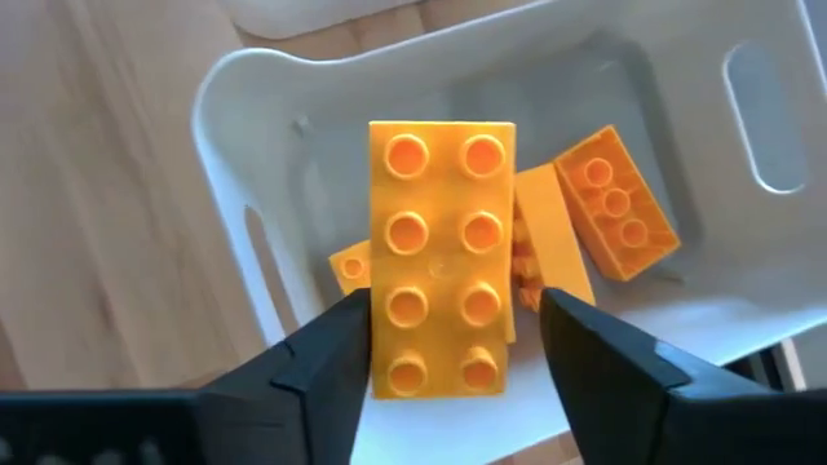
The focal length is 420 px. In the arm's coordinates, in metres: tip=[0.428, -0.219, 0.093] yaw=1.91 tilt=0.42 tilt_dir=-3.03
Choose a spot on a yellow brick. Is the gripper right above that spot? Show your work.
Yellow brick: at (439, 252)
Spot straight below the gripper: (461, 305)
Offset right in the picture ≈ -0.008 m
Offset up in the picture ≈ 0.013 m
Picture right, in the arm's axes = (cos(yaw), sin(yaw)) = (cos(1.91), sin(1.91)) = (-0.333, 0.943)
Picture up, in the arm's axes = (-sin(yaw), cos(yaw)) = (-0.943, -0.333)
Move = offset right · picture right + offset up · picture up = -0.008 · (-0.333, 0.943) + 0.013 · (-0.943, -0.333) = (-0.010, -0.012) m
Goal = tip + move = (0.428, -0.219) + (-0.010, -0.012) = (0.418, -0.231) m
Distance to move = √((-0.010)² + (-0.012)²) = 0.016 m
Lined up (within 0.02 m)? 0.016 < 0.02, so yes
